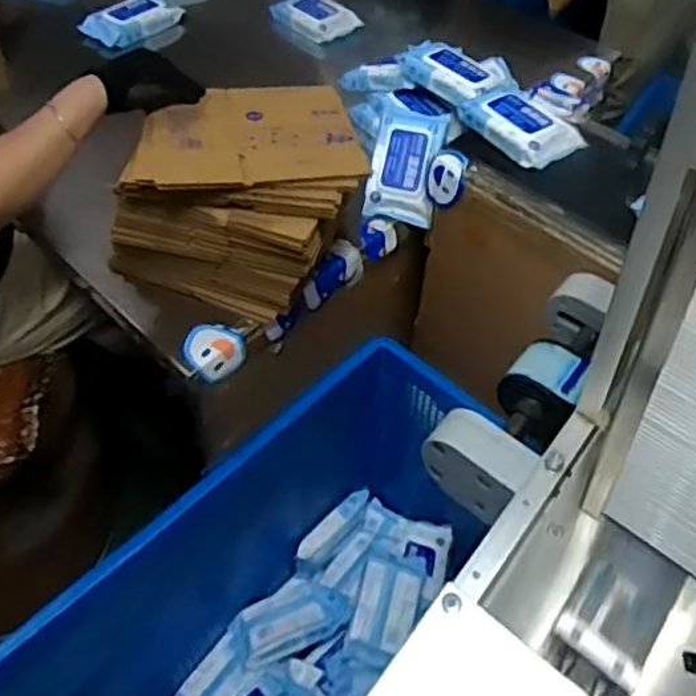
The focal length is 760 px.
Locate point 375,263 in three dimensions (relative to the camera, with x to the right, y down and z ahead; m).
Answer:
(0.043, -0.130, 1.115)

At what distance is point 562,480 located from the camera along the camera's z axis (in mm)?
635

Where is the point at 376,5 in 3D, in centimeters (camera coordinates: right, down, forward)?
(7.1, -85.2, 174.9)

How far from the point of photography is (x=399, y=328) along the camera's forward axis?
1269 mm

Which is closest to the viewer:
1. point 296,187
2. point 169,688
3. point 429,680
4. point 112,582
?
point 429,680

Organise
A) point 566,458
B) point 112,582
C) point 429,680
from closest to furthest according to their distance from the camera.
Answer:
point 429,680 → point 566,458 → point 112,582

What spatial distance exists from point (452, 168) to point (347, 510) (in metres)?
0.689

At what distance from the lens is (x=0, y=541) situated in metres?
1.419

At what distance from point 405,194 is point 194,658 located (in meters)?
0.834

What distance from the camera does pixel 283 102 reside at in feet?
3.149

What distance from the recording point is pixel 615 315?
550 mm

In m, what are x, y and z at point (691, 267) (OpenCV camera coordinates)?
(0.193, -0.046, 0.411)

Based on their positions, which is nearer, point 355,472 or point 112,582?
point 112,582

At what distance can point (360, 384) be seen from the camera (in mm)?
1322

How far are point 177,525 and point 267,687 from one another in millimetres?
378

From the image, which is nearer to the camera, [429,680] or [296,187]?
[429,680]

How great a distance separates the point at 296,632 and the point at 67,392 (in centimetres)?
53.8

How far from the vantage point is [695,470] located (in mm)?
524

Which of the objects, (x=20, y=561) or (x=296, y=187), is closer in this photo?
(x=296, y=187)

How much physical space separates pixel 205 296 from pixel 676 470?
626 millimetres

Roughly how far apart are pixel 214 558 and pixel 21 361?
41.7cm

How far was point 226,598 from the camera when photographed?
1.384 meters

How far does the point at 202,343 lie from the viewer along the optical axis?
3.172 ft
